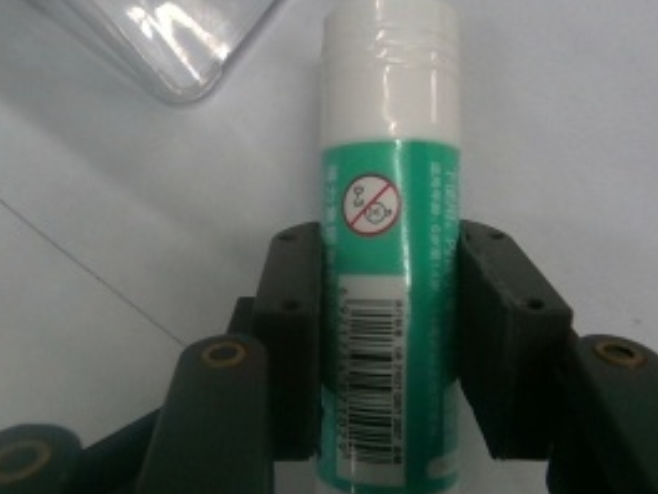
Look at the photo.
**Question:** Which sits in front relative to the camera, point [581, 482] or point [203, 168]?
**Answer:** Point [581, 482]

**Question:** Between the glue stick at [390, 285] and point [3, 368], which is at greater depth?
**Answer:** Point [3, 368]

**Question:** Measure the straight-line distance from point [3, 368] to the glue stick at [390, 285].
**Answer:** 8.6 cm

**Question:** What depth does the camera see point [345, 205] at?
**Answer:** 8.7 cm

